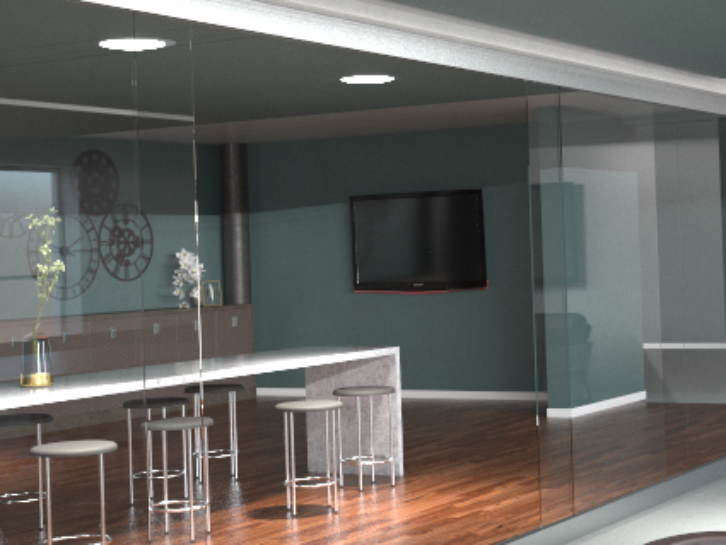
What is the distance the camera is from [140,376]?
13.6ft

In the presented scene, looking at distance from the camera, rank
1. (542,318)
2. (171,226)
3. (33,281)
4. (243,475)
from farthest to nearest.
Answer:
(243,475), (542,318), (171,226), (33,281)

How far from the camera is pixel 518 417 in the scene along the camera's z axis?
10.9 meters

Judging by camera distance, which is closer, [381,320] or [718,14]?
[718,14]

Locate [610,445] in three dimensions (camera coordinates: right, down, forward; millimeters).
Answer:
(1082, 755, 6576)

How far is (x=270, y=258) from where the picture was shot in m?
13.5

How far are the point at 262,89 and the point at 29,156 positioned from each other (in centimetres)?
376

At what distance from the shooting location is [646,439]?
690cm

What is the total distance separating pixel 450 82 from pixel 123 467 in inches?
148

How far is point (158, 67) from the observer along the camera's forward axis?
4.24 meters

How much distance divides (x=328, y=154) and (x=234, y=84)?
19.3 ft

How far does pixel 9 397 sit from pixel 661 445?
4006mm

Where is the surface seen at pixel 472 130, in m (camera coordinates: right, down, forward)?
(0.89, -1.16, 12.33)

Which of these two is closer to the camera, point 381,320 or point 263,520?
point 263,520

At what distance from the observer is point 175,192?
14.1ft

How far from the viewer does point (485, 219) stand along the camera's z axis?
1228cm

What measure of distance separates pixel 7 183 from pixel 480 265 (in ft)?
28.3

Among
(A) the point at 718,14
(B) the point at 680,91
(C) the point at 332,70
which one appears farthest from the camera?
(B) the point at 680,91

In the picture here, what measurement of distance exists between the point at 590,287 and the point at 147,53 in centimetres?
281

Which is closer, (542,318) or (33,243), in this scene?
(33,243)

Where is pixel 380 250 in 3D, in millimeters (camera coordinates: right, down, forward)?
(149, -188, 12756)

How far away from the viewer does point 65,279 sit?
155 inches

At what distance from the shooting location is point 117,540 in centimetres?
406
